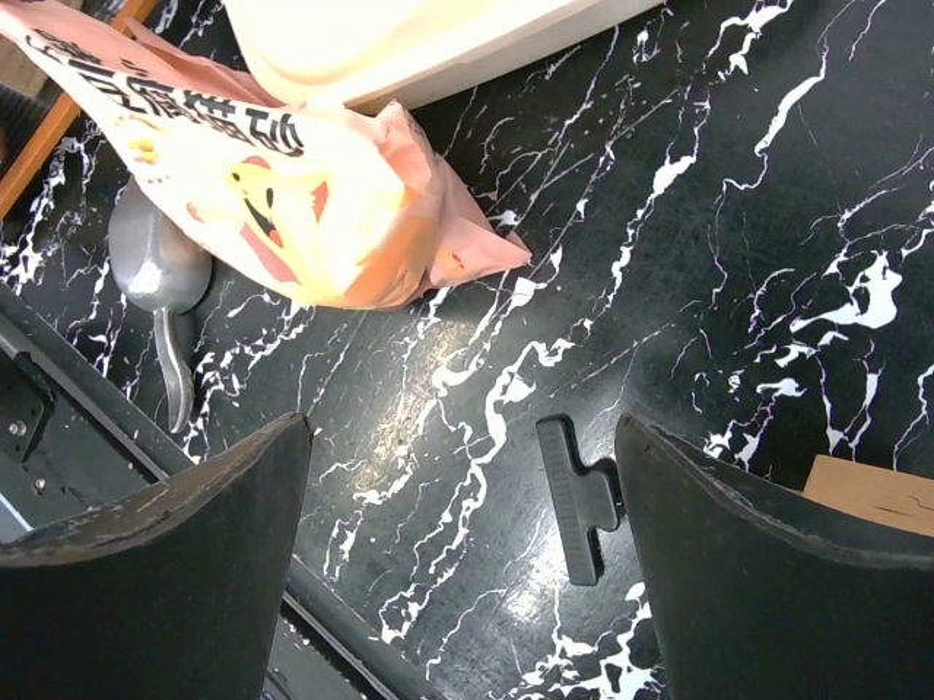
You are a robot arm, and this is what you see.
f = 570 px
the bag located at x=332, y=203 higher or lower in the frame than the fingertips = Higher
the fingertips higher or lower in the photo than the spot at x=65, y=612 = Higher
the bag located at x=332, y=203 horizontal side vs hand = Left
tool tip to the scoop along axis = 0.24 m
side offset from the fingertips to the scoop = Left 0.23 m
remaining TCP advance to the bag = 0.14 m
